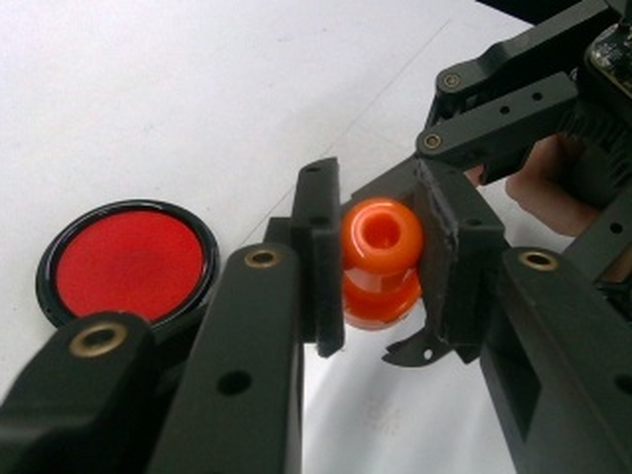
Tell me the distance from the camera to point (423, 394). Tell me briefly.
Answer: Estimated at 0.176 meters.
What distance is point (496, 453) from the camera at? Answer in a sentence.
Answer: Its depth is about 0.166 meters.
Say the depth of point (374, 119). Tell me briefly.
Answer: 0.276 meters or so.
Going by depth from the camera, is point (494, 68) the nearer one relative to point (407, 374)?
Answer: yes
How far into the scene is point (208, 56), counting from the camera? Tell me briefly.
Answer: Somewhere near 0.289 meters.
